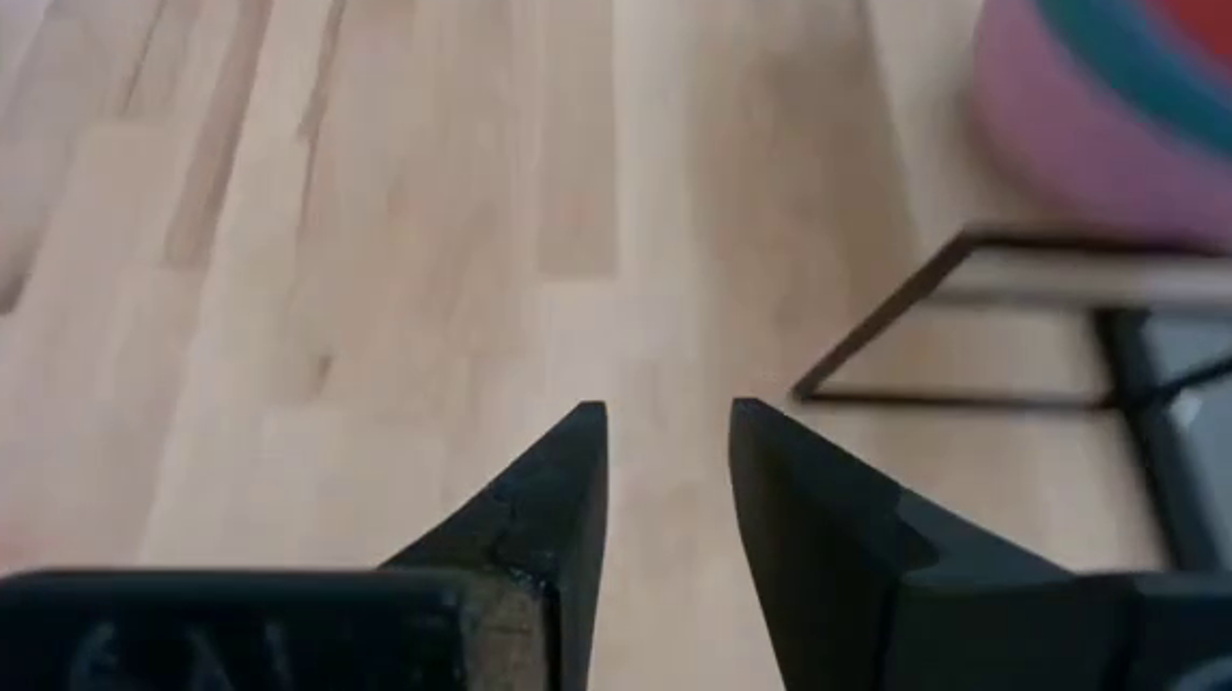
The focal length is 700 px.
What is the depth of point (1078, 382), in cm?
41.3
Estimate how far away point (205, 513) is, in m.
0.344
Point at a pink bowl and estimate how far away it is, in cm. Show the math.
Pixel: (1134, 177)
Edges: (980, 20), (1213, 237)
Apparent size = sqrt((1213 - 980)**2 + (237 - 20)**2) = 318 px
True size ~ 10.8 cm
Depth = focal length * true size / apparent size = 700 * 10.8 / 318 = 23.8 cm
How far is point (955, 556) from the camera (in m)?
0.060
